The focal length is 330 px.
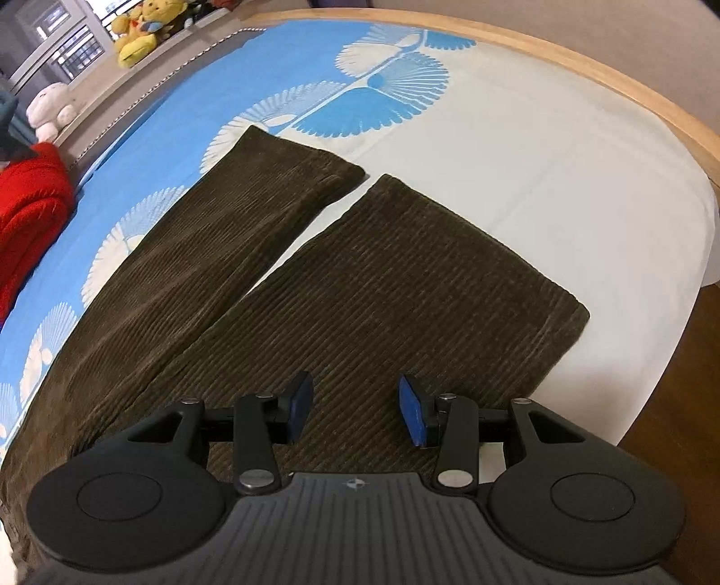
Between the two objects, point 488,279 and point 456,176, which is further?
point 456,176

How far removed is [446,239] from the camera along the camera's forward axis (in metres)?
0.270

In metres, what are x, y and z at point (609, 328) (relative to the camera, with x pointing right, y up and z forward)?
(0.187, -0.017, 0.201)

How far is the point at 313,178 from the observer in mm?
346

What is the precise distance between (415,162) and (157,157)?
0.528 m

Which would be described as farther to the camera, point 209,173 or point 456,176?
point 209,173

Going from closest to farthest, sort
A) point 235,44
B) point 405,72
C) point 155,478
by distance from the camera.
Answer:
point 155,478
point 405,72
point 235,44

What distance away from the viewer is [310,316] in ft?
0.892

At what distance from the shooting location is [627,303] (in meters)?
0.204

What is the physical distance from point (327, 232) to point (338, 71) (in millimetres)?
381

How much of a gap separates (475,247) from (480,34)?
44.6 centimetres

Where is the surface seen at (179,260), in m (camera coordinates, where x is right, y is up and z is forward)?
(-0.207, 0.052, 0.352)

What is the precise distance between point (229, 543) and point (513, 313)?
9.04 inches

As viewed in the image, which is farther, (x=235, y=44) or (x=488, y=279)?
(x=235, y=44)

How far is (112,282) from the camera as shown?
1.255 feet

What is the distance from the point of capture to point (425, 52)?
0.437m

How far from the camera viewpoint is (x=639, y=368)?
0.181 m

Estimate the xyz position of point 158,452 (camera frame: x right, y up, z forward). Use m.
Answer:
(-0.044, -0.032, 0.060)

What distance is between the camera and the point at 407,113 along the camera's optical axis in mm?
377

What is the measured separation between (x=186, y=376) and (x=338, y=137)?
33.0cm

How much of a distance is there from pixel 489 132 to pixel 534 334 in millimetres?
237

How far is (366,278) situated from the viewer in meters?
0.277

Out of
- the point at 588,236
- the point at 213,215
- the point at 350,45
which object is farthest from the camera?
the point at 350,45
